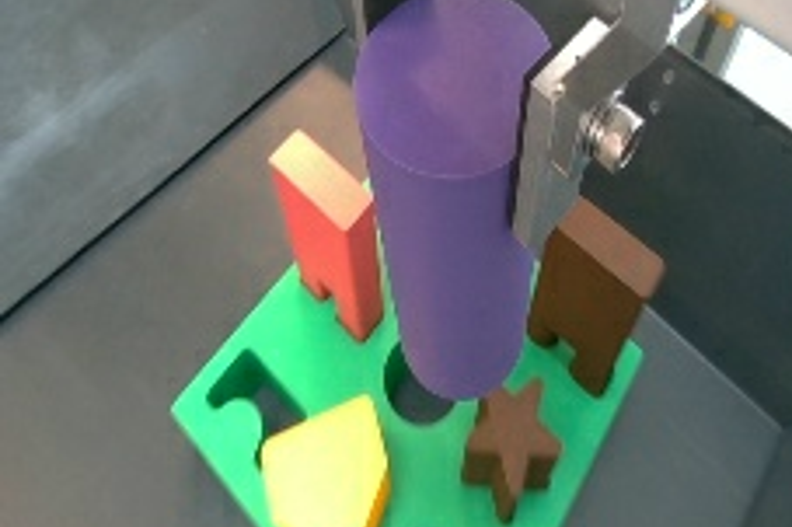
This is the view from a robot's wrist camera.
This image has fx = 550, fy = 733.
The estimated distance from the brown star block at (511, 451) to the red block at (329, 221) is 5 inches.
